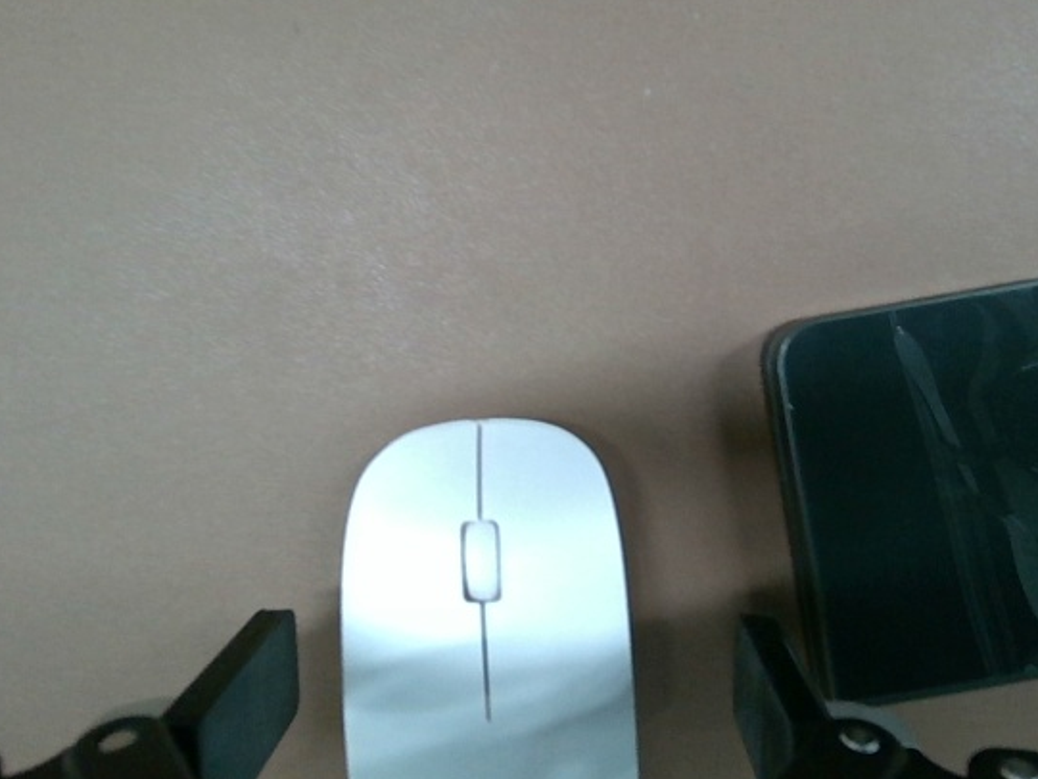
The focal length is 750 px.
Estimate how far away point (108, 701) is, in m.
0.166
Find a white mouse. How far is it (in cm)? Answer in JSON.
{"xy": [486, 618], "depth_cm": 14.2}
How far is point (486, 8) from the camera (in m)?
0.167
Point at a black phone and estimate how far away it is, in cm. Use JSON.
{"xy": [960, 486], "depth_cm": 15.3}
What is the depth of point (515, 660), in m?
0.141
